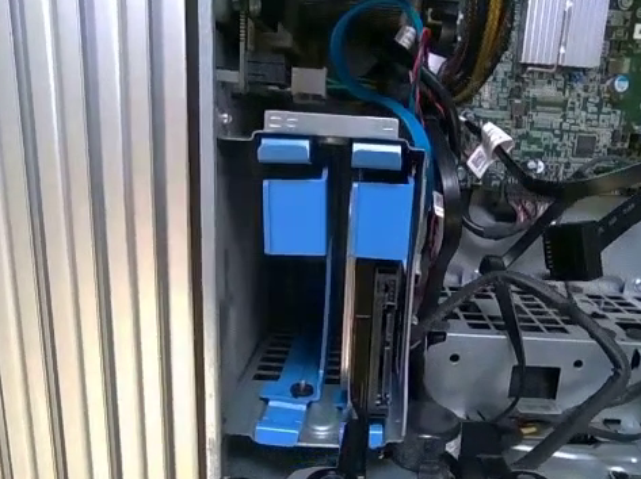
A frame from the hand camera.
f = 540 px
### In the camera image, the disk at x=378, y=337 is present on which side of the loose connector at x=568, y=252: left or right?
left

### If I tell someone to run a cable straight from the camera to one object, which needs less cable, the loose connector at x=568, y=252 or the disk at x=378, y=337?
the loose connector

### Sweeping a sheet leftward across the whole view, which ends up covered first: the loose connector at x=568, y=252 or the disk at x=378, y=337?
the loose connector

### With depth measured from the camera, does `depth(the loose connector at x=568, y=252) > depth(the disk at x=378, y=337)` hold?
no

